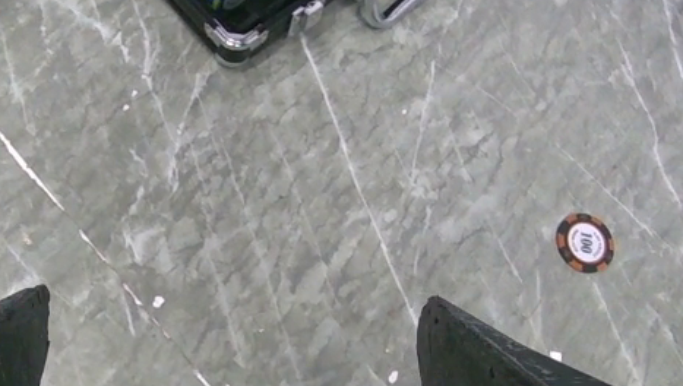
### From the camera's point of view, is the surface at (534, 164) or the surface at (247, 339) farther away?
The surface at (534, 164).

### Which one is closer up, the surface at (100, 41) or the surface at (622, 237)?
The surface at (100, 41).

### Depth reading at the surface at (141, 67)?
15.3 inches.

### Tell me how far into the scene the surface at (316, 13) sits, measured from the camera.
15.7 inches.

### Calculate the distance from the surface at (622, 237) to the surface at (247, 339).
10.3 inches.

